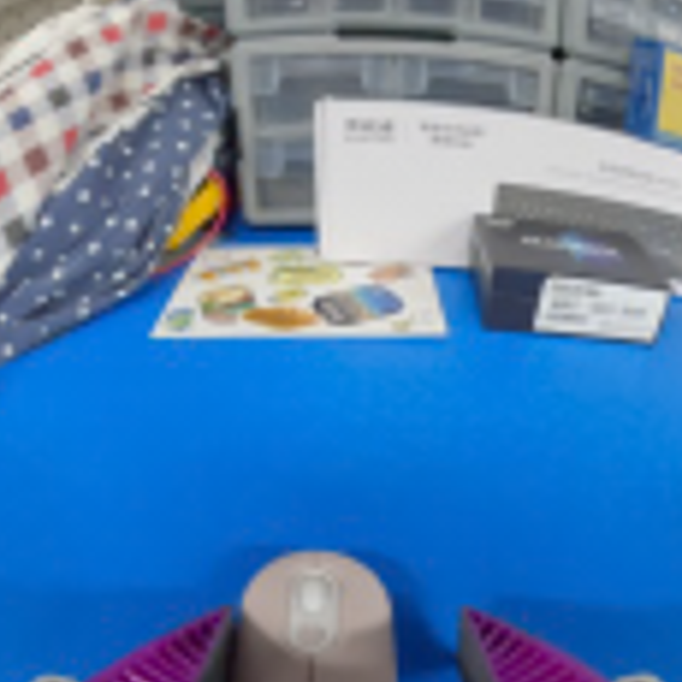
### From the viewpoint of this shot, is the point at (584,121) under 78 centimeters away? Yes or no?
Yes.

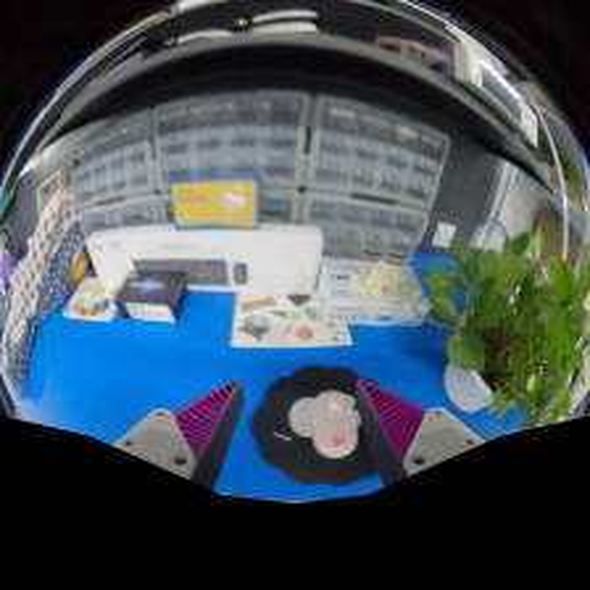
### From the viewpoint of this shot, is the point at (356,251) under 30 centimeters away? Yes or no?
No.

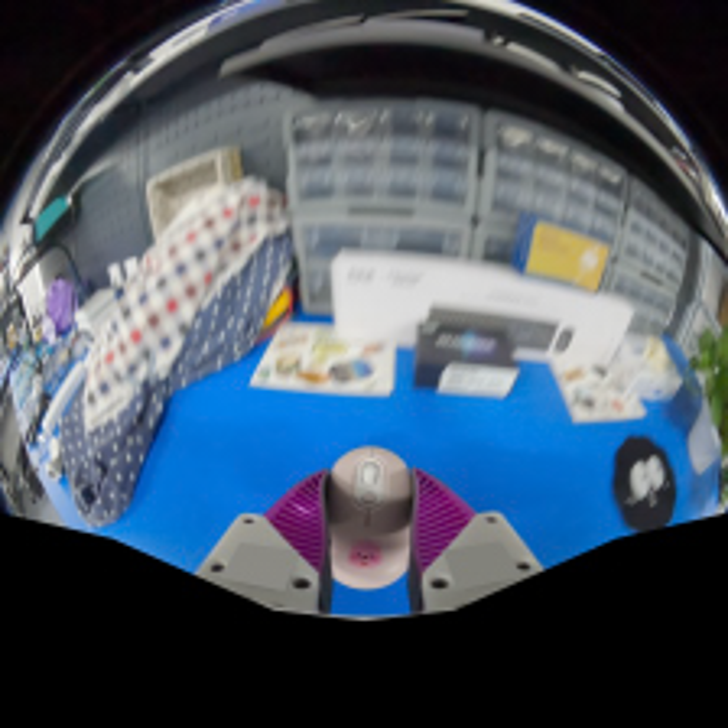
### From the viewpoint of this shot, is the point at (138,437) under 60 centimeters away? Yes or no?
Yes.

